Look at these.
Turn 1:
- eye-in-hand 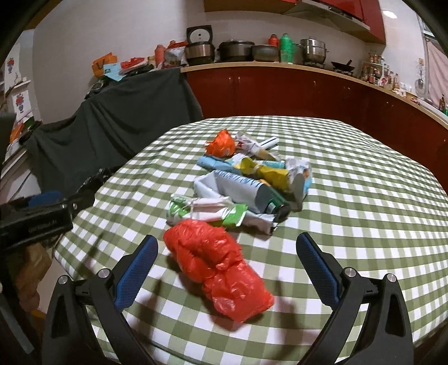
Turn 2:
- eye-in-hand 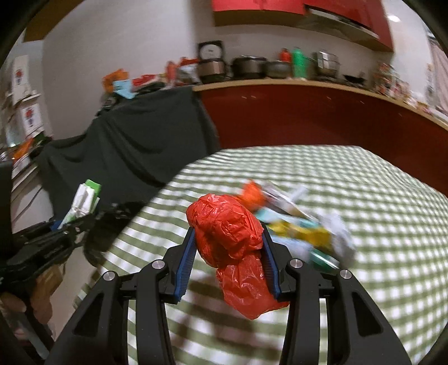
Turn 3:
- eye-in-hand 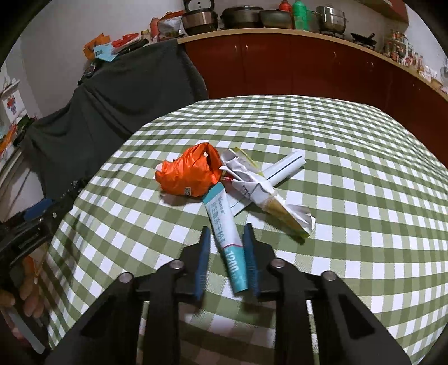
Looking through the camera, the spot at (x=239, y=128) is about 22.4 cm away.
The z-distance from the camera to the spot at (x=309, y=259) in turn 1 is 8.9 cm.
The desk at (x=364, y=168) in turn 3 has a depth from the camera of 15.1 cm.
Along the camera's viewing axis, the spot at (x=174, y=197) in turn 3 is 16.1 cm out.
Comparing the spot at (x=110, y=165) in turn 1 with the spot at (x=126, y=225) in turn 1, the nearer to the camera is the spot at (x=126, y=225) in turn 1.
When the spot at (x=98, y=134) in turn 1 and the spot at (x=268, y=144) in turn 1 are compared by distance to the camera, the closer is the spot at (x=268, y=144) in turn 1.
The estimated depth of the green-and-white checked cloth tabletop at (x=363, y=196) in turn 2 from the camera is 25.2 cm.
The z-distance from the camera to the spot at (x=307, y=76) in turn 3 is 93.4 cm.
